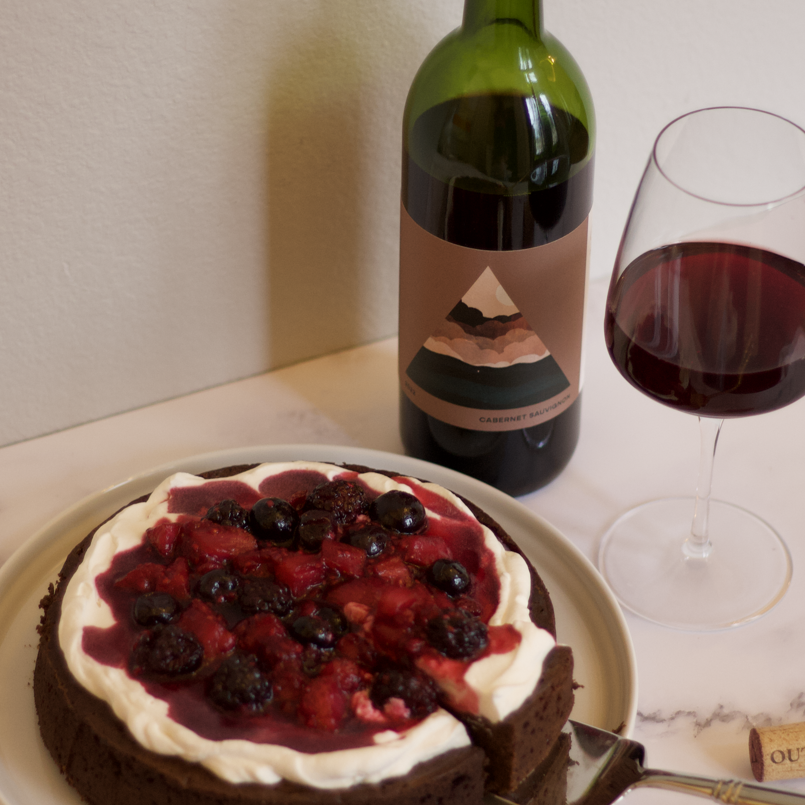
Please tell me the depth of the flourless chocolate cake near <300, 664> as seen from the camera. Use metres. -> The flourless chocolate cake near <300, 664> sits about 0.721 m away.
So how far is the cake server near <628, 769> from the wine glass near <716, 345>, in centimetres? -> Looks like 16.1 cm.
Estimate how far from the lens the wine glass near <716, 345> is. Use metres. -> 0.750 m.
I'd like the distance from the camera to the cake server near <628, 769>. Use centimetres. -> Somewhere near 72.6 cm.
